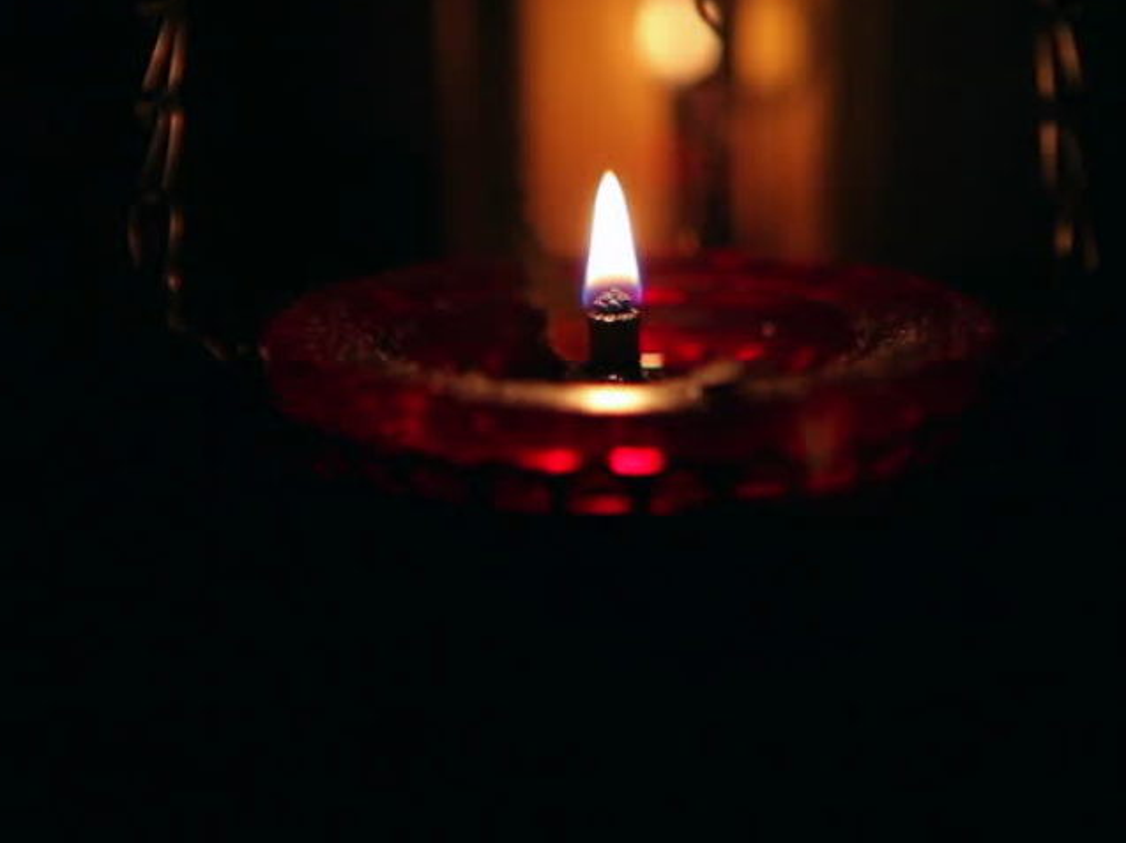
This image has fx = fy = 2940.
how far between the red glass candle holder at (649,440) and the candle flame at (612,246)
a) 2.7 inches
b) 5.1 inches
a)
Tell me how far into the scene the red glass candle holder sits, measured from the camera.
a) 7.4 inches
b) 10.6 inches
c) 15.4 inches
c)
Give the 3D distance separating the spot at (545,45) and the spot at (257,637).
a) 11.2 inches
b) 5.6 inches
b)
Checking: how far is the candle flame at (612,246) from my camera right now?
a) 32.3 inches
b) 17.8 inches
b)
Which is at less depth: the spot at (257,637) or the spot at (292,122)?
a) the spot at (292,122)
b) the spot at (257,637)
b)
Report the depth value at the spot at (545,45).
a) 22.2 inches
b) 10.3 inches
c) 47.9 inches
d) 103.3 inches
a)
